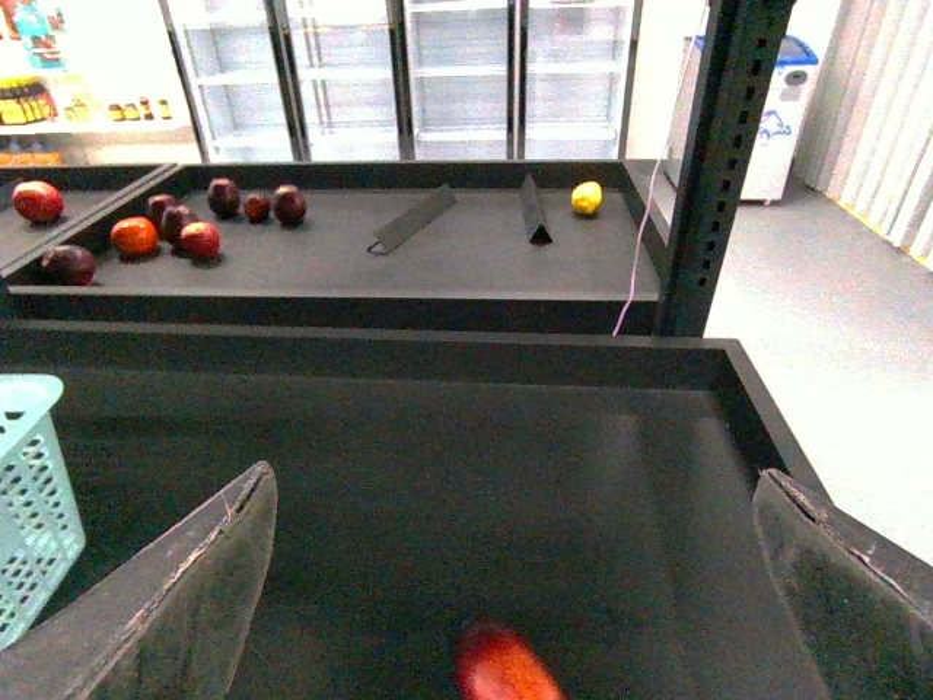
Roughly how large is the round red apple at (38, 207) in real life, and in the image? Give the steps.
Physical size ≈ 9.7 cm
Edges: (38, 181), (38, 222)
Apparent size = 222 − 181 = 41 px
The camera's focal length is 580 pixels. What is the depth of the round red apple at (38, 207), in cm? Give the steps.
Depth = focal length × physical size ÷ apparent size = 580 × 9.7 ÷ 41 = 137.2 cm
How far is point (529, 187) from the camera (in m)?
1.456
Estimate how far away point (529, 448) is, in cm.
72.2
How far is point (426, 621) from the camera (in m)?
0.521
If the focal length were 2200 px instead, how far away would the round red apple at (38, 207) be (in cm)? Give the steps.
Depth = focal length × physical size ÷ apparent size = 2200 × 9.7 ÷ 41 = 520.5 cm
